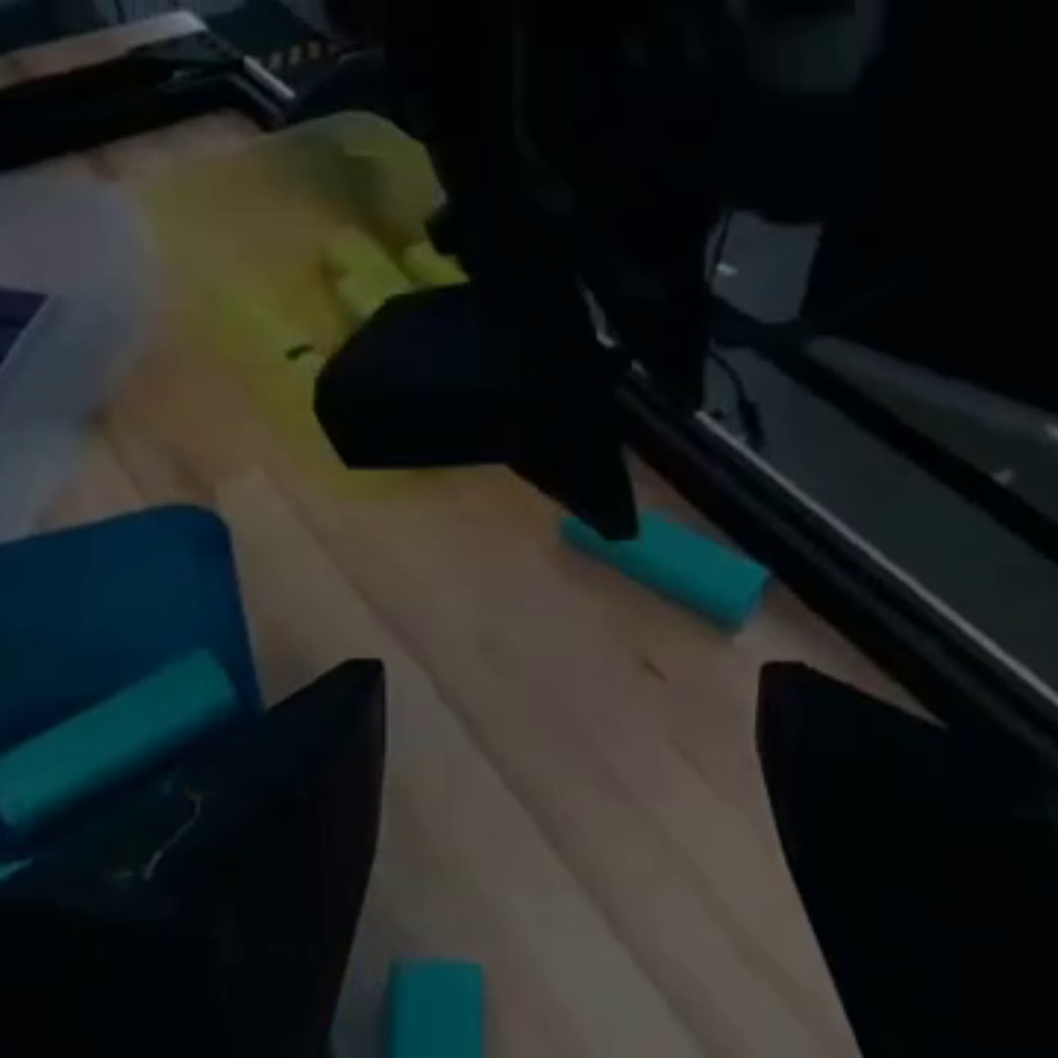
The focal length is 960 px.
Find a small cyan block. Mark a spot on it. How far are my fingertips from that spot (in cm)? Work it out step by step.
Where the fingertips would meet: at (579, 693), depth: about 10.9 cm
Small cyan block: at (436, 1006), depth: about 24.6 cm
Forward = object depth - fingertip depth = 24.6 - 10.9 = 13.7 cm
Right of the fingertips: about -2.4 cm
Down from the fingertips: about 10.4 cm
Distance = sqrt(forward^2 + right^2 + down^2) = sqrt(13.7^2 + (-2.4)^2 + 10.4^2) = 17.4 cm
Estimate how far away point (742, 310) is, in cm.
192.5
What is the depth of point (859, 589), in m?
0.34
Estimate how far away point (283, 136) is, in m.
0.46
